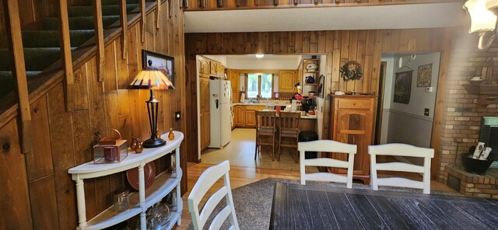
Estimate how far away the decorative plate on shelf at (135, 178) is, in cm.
196.0
